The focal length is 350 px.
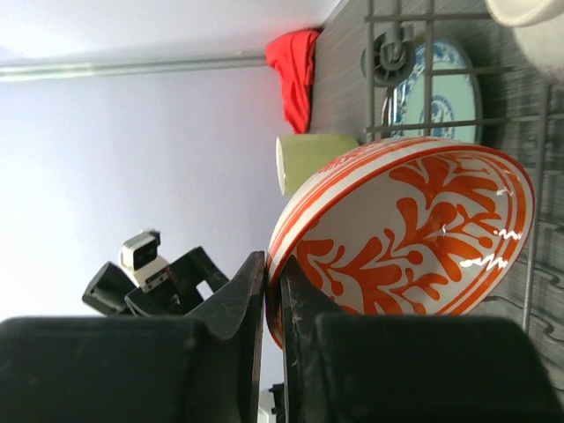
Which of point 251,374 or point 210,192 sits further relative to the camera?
point 210,192

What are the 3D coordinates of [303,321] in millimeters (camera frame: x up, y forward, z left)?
(-22, 73, -6)

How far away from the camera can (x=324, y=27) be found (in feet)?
2.082

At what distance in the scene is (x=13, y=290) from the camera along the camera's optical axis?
2.977 ft

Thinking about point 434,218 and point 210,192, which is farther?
point 210,192

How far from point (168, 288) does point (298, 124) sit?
1.539 feet

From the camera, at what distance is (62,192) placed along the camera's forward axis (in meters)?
0.868

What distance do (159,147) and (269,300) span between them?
33.29 inches

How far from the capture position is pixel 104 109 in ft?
2.750

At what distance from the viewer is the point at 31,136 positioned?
823 mm

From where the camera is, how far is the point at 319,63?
659mm

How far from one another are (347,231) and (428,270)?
0.048m

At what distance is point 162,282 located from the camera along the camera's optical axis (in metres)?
0.494

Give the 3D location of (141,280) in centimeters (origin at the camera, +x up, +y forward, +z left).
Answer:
(-9.1, 48.1, 18.9)

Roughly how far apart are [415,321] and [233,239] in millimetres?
946

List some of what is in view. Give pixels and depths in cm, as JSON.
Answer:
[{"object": "crumpled red cloth", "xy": [295, 71], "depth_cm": 71.5}, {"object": "small round teal patterned plate", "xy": [454, 88], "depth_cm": 25.8}, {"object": "pale yellow mug", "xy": [313, 159], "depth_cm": 45.5}]

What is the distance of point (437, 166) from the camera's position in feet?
0.474

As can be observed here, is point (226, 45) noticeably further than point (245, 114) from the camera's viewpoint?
No
